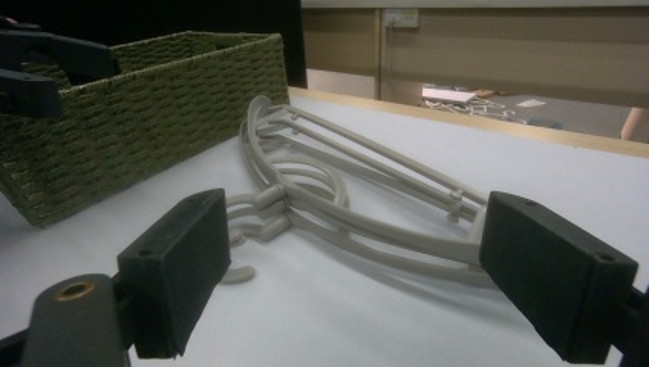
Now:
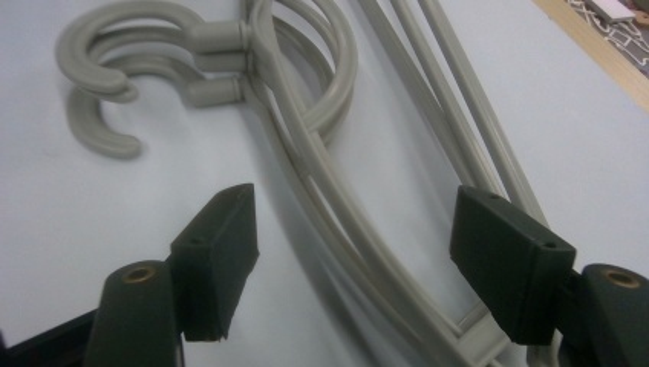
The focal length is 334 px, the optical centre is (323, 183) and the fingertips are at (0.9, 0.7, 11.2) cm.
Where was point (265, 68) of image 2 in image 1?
[296, 200]
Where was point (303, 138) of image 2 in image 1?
[339, 210]
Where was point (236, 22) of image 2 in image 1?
[273, 185]
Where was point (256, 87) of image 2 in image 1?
[294, 214]
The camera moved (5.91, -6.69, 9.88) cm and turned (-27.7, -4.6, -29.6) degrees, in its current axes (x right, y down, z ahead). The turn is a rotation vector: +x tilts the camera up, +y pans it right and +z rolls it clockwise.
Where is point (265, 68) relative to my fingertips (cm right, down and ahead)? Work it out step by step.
In image 1: (296, 200)
Lens distortion: small
With the camera's turn undone = (296, 200) rotated by (27.7, 4.6, 29.6) degrees = (360, 26)
Disparity in x = 360 - 265 = 95 px
Pixels from centre = 360 - 323 = 37 px
Depth = (focal length × move right - pixels from centre × move ahead) / disparity = (334 × 5.91 - 37 × 9.88) / 95 = (1973.94 - 365.56) / 95 = 1608.38 / 95 = 16.9 cm
Right of the camera = (x - centre x) × depth / focal length = (265 - 323) × 16.9 / 334 = -2.9 cm
Down from the camera = (y - centre y) × depth / focal length = (68 - 183) × 16.9 / 334 = -5.8 cm
Offset = (right, down, depth) - fingertips = (-2.9, -5.8, 16.9) - (0.9, 0.7, 11.2) = (-3.8, -6.5, 5.7) cm
Between the fingers? no
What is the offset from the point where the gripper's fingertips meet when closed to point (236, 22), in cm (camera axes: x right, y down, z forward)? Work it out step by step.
In image 1: (273, 185)
Lens distortion: small
With the camera's turn undone = (273, 185) rotated by (27.7, 4.6, 29.6) degrees = (346, -4)
Disparity in x = 346 - 236 = 110 px
Pixels from centre = 346 - 323 = 23 px
Depth = (focal length × move right - pixels from centre × move ahead) / disparity = (334 × 5.91 - 23 × 9.88) / 110 = (1973.94 - 227.24) / 110 = 1746.7 / 110 = 15.9 cm
Right of the camera = (x - centre x) × depth / focal length = (236 - 323) × 15.9 / 334 = -4.1 cm
Down from the camera = (y - centre y) × depth / focal length = (22 - 183) × 15.9 / 334 = -7.7 cm
Offset = (right, down, depth) - fingertips = (-4.1, -7.7, 15.9) - (0.9, 0.7, 11.2) = (-5.0, -8.4, 4.7) cm
Between the fingers? no
